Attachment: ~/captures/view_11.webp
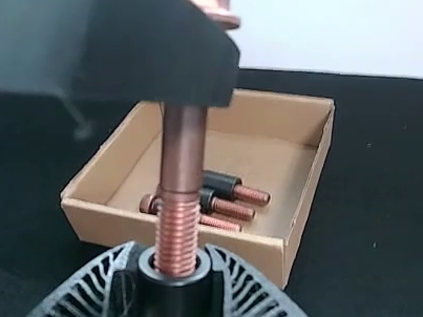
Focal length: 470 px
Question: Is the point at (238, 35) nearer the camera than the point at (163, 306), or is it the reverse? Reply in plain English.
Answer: That would be the point at (163, 306).

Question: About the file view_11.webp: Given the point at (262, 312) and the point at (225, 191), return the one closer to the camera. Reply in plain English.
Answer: Pretty sure it's the point at (262, 312).

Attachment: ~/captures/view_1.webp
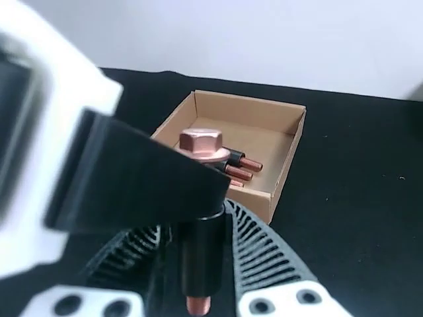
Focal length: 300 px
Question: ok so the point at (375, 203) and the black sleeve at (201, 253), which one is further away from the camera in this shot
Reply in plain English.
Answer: The point at (375, 203) lies farther out.

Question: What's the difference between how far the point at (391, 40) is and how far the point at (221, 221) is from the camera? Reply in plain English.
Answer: The point at (391, 40) is farther by 27.0 cm.

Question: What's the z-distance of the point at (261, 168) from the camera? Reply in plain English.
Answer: Its depth is about 34.9 cm.

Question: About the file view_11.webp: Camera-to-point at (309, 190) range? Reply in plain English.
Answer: Its depth is about 32.9 cm.

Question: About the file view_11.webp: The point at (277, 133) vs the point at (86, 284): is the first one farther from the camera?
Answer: Yes

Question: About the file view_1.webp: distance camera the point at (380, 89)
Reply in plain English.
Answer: The depth is 43.4 cm.

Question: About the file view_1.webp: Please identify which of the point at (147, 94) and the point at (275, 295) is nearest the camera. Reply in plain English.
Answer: The closer one is the point at (275, 295).

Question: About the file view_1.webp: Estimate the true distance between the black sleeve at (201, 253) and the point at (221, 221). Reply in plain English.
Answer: Just about 1.5 cm.

